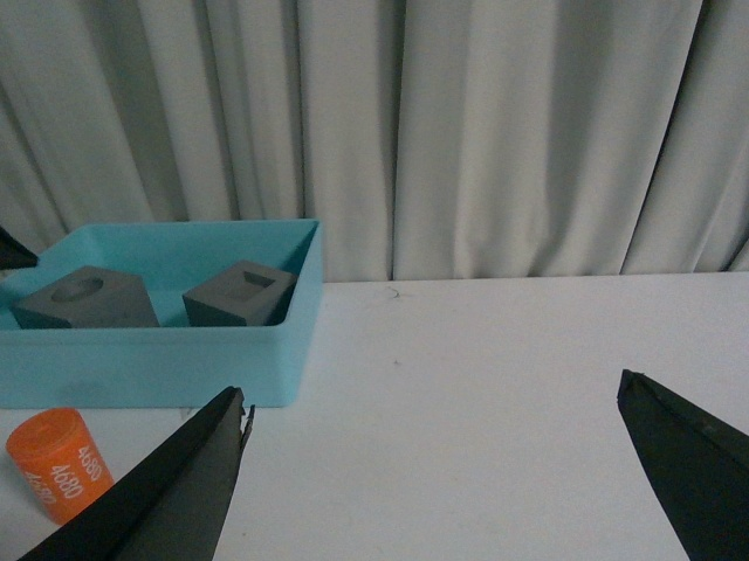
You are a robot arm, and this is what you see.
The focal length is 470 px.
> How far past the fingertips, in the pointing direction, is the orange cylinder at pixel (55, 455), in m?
0.138 meters.
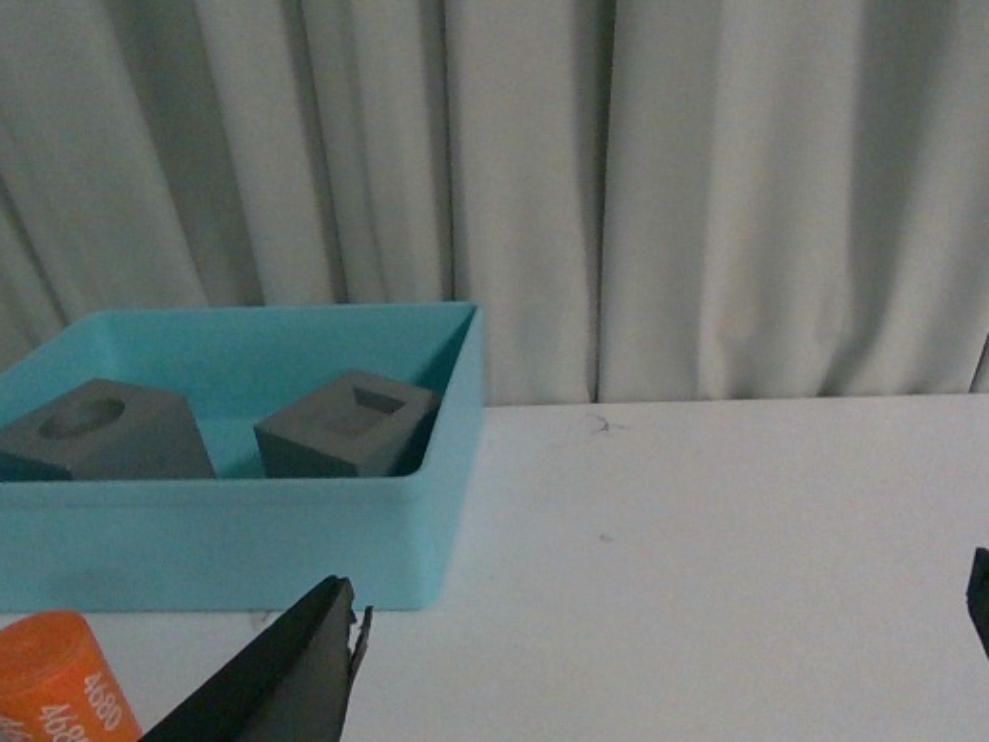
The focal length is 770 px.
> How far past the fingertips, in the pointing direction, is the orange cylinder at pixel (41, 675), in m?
0.142 meters.
